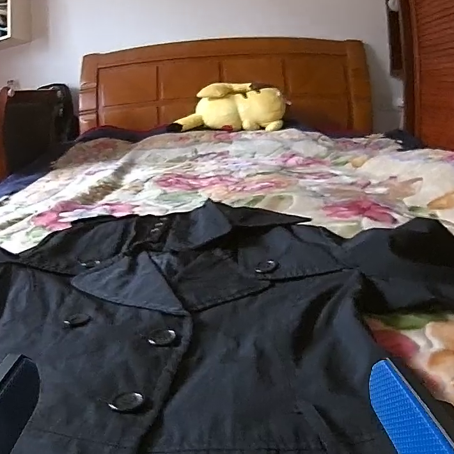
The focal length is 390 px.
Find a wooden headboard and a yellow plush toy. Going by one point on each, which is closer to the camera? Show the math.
Wooden headboard: at (141, 88), depth ≈ 177.9 cm
Yellow plush toy: at (251, 105), depth ≈ 151.2 cm
Compare the depths: 151.2 < 177.9
Answer: yellow plush toy
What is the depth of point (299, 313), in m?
0.321
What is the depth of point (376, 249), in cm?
37.6
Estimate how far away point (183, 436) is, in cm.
20.7
